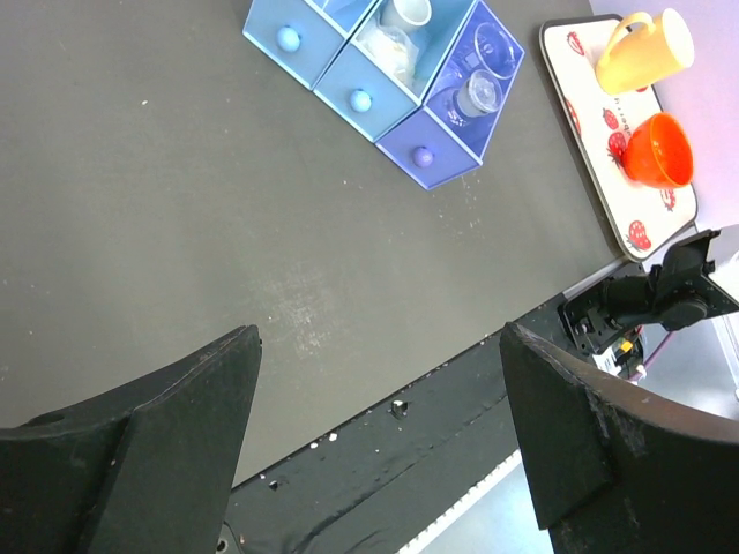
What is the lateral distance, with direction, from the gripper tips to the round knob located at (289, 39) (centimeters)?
left: 7.2 cm
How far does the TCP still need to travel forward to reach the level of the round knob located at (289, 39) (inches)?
11.4 in
